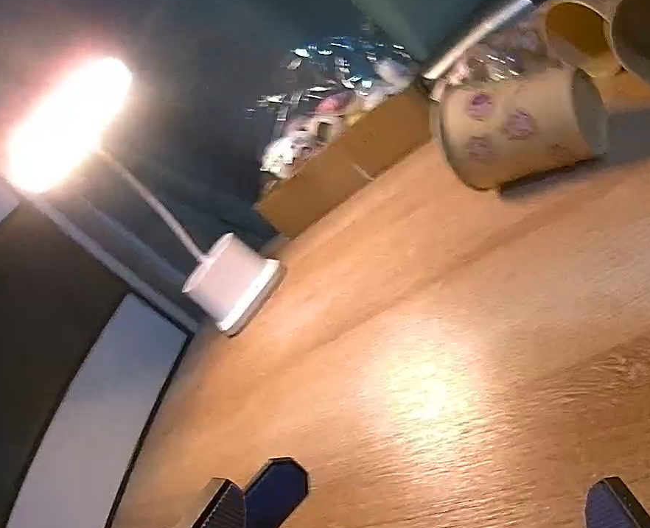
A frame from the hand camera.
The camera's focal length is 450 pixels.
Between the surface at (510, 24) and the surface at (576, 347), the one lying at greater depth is the surface at (510, 24).
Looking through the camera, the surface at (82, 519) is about 453 mm away.
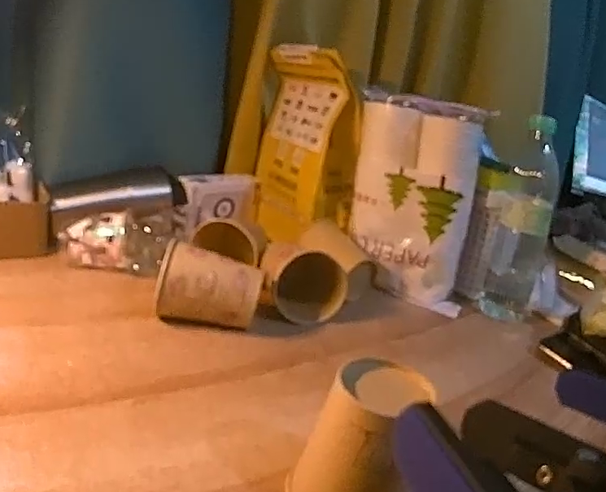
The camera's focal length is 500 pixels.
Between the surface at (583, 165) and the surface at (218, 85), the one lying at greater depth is the surface at (583, 165).
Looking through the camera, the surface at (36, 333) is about 357 mm away.
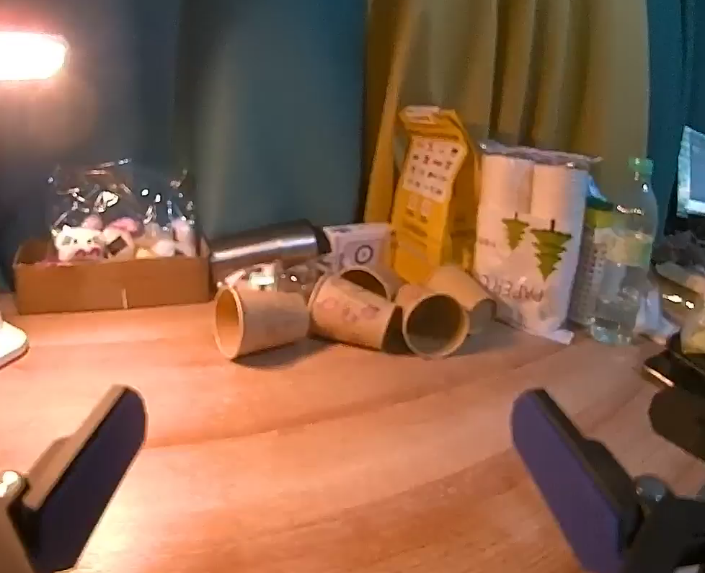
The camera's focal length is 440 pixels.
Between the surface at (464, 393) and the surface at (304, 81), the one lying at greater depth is the surface at (304, 81).
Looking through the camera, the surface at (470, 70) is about 684 mm away.
